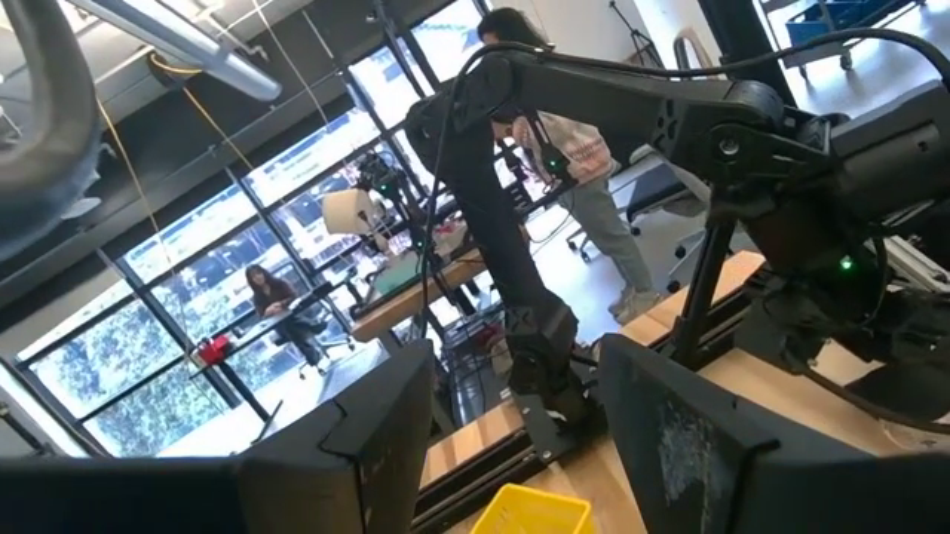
Query: Move the jaws to point at the yellow basket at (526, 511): how far each way? A rough figure will do. Don't use digits.
Result: thirty-six millimetres right, three hundred twenty-seven millimetres down
Query: What is the forward (approach-axis) distance from the jaw tips to the yellow basket? A rough figure will do. Don't use digits.
Result: two hundred sixty-five millimetres
